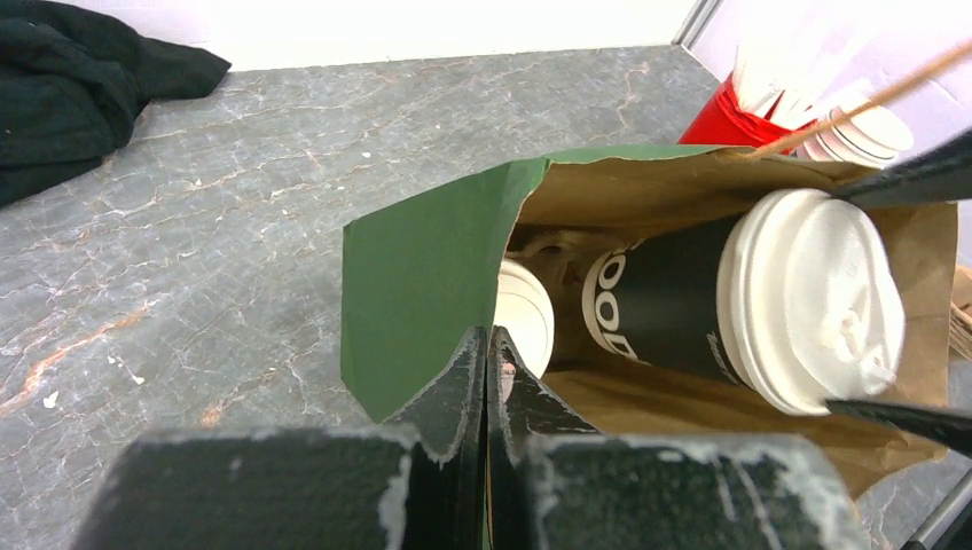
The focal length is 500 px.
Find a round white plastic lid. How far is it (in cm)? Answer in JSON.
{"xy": [815, 300], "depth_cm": 18.0}
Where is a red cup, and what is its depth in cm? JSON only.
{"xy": [723, 125], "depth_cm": 50.6}
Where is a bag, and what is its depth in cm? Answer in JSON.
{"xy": [659, 407], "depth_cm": 26.4}
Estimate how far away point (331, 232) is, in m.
0.45
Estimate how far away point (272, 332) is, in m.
0.39
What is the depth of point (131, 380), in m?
0.34
